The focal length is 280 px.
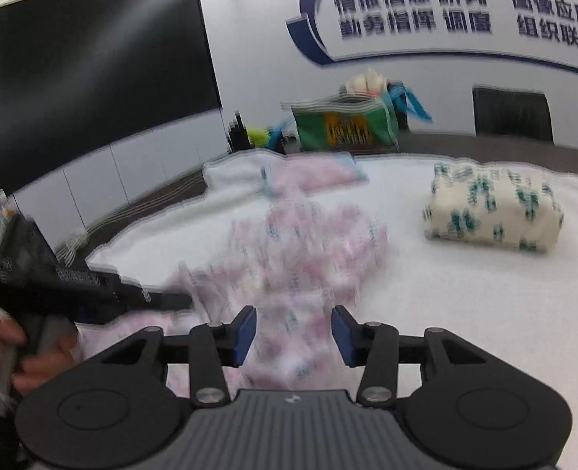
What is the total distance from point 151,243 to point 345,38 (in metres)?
2.558

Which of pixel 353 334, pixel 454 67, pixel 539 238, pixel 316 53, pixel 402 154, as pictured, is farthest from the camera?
pixel 316 53

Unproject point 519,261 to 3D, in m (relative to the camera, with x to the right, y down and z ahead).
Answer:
(0.235, 0.025, 0.220)

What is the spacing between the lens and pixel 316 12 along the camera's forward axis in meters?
2.063

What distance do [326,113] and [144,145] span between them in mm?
1736

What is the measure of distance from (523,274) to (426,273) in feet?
0.338

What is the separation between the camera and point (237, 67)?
251.9cm

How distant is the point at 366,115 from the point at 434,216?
442mm

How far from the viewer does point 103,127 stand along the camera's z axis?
1583 mm

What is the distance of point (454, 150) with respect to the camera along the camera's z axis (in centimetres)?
60.9

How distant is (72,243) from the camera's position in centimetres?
50.5

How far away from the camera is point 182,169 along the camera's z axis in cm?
221.1

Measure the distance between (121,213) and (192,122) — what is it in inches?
73.20

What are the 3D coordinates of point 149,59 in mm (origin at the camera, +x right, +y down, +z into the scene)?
(-1102, -1393, 1745)

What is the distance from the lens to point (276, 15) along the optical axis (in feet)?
7.318

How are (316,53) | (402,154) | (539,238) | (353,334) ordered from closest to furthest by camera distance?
(353,334), (539,238), (402,154), (316,53)

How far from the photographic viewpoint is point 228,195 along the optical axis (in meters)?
0.504

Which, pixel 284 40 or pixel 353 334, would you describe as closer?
pixel 353 334

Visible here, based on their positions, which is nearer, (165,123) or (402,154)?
(402,154)

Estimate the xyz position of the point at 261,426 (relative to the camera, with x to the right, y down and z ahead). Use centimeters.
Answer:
(-0.6, 3.6, 4.5)

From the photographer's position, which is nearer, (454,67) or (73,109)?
(73,109)

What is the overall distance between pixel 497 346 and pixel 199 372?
0.199m

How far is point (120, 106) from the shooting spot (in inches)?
65.12
